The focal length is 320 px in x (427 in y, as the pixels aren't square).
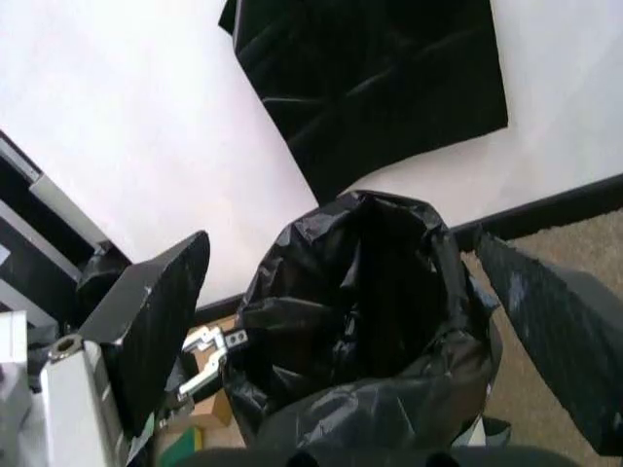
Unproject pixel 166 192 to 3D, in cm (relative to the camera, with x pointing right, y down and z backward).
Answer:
(-30.7, -7.0, -69.3)

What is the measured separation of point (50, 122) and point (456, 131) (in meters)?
0.770

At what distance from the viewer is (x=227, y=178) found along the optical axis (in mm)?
634

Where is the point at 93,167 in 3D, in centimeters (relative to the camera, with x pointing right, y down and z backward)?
(-47.3, -11.2, -69.9)

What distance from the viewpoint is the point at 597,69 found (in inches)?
15.79

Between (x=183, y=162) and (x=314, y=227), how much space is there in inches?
14.52

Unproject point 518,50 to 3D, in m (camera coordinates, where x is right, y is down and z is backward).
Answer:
(0.276, -0.180, -0.407)

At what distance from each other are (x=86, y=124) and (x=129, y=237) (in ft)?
0.842

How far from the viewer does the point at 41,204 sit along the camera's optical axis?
1.136 meters

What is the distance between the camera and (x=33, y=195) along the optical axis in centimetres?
112.4

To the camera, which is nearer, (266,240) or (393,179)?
(393,179)

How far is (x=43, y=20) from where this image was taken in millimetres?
523

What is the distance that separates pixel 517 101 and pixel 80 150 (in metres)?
0.819

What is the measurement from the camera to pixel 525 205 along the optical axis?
530 mm

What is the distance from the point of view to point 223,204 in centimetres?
68.0

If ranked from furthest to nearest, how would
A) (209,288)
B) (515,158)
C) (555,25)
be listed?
(209,288), (515,158), (555,25)

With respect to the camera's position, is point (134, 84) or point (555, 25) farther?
point (134, 84)

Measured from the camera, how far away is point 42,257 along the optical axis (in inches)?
42.03

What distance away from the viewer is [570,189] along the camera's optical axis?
1.635 feet

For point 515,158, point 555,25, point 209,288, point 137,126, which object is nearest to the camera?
point 555,25

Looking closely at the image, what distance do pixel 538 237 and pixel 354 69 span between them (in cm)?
39.0

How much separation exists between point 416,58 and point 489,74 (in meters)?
0.090

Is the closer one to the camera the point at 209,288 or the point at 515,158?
the point at 515,158
